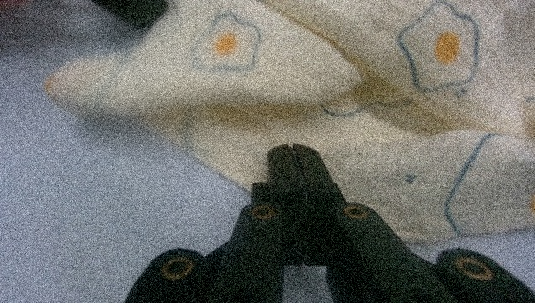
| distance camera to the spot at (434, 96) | 12 cm |
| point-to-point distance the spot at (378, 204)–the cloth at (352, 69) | 6 cm |
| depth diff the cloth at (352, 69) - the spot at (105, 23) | -6 cm |
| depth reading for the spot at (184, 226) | 12 cm |
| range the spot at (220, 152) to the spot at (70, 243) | 7 cm |
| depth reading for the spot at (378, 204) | 10 cm |
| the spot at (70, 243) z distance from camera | 11 cm |
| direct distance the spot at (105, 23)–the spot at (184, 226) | 14 cm |
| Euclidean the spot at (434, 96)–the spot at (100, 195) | 15 cm |
